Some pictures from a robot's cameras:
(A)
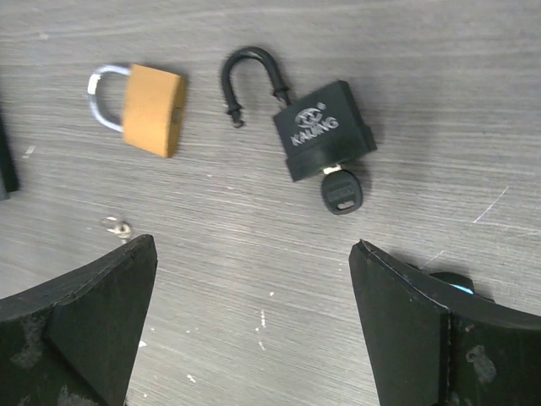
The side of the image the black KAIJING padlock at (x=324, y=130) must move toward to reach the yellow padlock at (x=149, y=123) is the left.
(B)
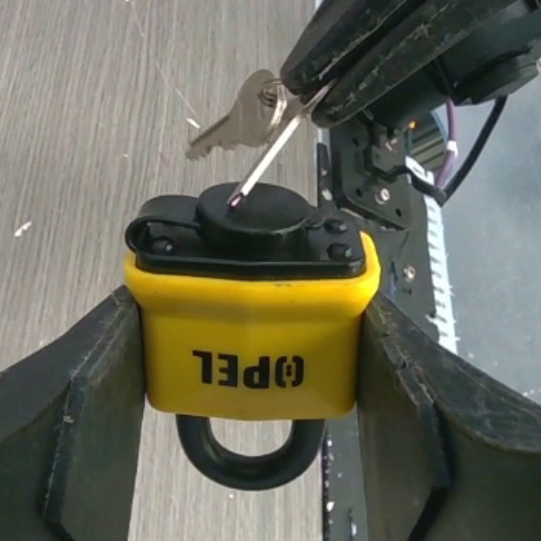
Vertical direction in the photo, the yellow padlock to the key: up.
